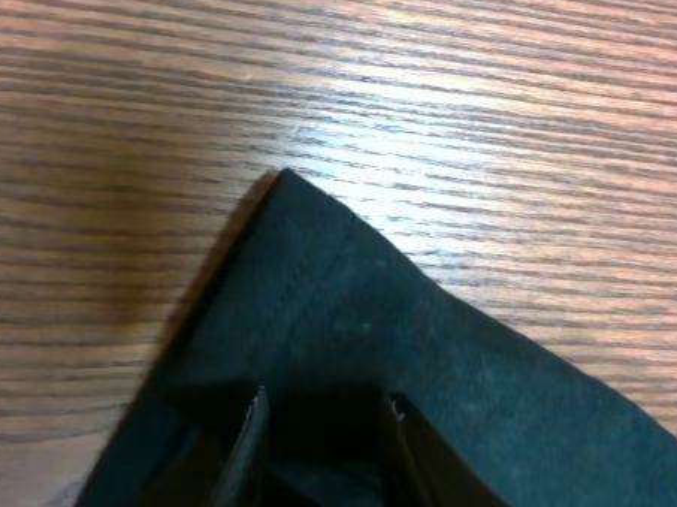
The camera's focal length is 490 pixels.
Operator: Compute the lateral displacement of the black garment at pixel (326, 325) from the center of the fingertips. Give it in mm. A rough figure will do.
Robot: Maybe 1 mm to the right.
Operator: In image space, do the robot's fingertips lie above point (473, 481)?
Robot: Yes.
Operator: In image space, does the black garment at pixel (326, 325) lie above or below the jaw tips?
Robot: The black garment at pixel (326, 325) appears above the jaw tips in the shot.
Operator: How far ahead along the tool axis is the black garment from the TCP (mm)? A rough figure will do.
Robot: About 23 mm, forward only.
